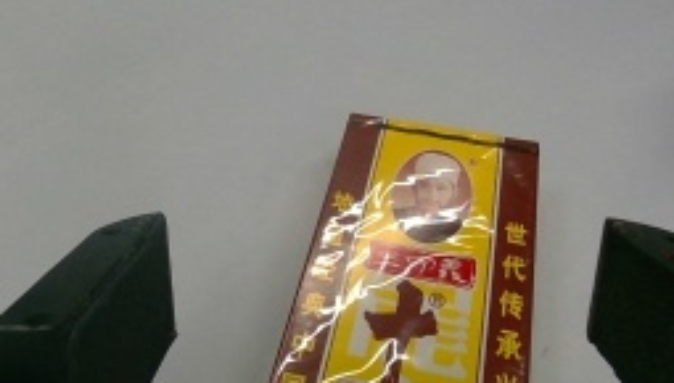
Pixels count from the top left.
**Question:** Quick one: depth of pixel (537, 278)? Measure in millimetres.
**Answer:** 172 millimetres

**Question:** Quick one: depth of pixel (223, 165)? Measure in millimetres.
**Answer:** 198 millimetres

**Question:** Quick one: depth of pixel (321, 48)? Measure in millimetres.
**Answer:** 235 millimetres

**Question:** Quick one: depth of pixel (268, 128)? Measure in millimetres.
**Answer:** 209 millimetres

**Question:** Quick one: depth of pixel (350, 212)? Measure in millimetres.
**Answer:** 158 millimetres

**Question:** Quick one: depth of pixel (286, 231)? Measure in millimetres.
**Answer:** 182 millimetres

